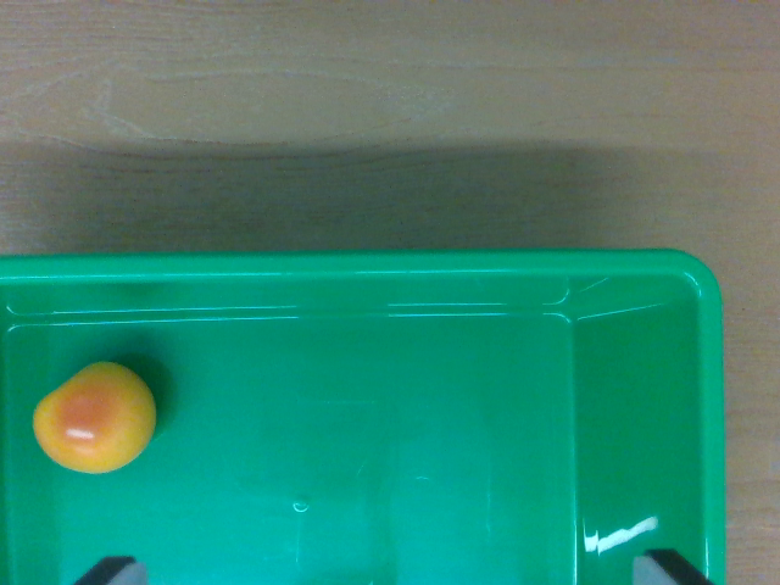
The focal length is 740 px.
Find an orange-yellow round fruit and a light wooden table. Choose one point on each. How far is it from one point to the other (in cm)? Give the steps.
Orange-yellow round fruit: at (94, 416), depth ≈ 39.4 cm
Light wooden table: at (390, 98), depth ≈ 45.8 cm
Offset across the image ≈ 24.2 cm
Depth offset = 45.8 - 39.4 = 6.4 cm
Distance = √(offset across the image² + depth offset²) = √(24.2² + 6.4²) = 25.0 cm
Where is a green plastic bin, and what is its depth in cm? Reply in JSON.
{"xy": [646, 287], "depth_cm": 36.2}
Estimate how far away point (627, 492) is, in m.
0.41
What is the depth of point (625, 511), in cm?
41.3
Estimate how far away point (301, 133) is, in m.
0.46
